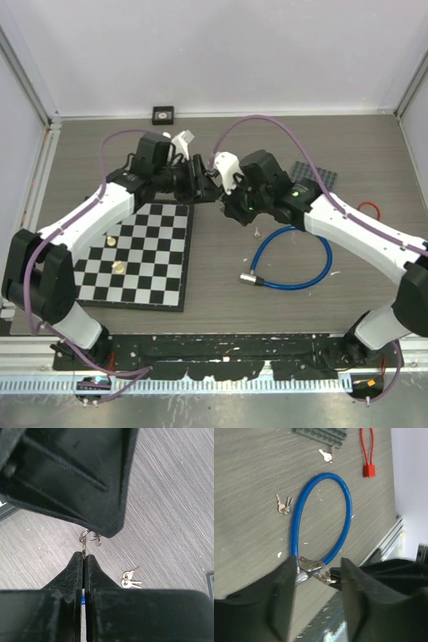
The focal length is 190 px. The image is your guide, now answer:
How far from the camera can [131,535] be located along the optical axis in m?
0.314

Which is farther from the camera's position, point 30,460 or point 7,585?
point 7,585

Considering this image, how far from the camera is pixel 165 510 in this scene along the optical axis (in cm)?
31.8

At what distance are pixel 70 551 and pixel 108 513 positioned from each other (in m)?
0.213

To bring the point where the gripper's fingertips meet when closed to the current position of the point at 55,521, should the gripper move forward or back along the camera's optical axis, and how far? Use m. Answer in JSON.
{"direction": "forward", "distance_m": 0.152}

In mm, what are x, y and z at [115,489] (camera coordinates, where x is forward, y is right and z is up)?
(95, 4, 22)

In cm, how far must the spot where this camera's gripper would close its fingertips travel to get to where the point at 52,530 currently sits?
16.9

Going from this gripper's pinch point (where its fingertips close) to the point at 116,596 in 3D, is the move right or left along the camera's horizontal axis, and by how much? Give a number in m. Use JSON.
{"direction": "right", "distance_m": 0.019}

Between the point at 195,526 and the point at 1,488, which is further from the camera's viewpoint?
the point at 195,526

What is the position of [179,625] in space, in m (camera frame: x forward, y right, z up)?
(0.032, 0.012, -0.015)

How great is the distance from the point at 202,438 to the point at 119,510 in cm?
29.2

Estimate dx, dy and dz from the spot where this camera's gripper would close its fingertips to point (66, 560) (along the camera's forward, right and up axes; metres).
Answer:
(0.157, -0.048, -0.024)

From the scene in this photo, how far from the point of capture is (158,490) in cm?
31.5

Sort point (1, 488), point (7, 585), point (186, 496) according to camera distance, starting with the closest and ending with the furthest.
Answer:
point (1, 488) < point (7, 585) < point (186, 496)

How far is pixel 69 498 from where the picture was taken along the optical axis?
0.089 m

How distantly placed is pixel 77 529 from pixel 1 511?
0.117 m

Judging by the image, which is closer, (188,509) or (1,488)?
(1,488)

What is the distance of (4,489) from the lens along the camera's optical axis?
67 millimetres

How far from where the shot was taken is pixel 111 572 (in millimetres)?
314

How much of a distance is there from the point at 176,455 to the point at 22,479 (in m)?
0.299

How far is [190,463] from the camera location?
1.044 feet

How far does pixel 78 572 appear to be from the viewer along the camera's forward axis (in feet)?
0.328

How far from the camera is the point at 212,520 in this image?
326 mm

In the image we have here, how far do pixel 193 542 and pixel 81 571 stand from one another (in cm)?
26.9

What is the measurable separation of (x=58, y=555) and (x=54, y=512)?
0.228 meters

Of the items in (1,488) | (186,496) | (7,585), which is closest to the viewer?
(1,488)

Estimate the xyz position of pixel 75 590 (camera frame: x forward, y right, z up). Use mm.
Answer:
(77, -13, -22)
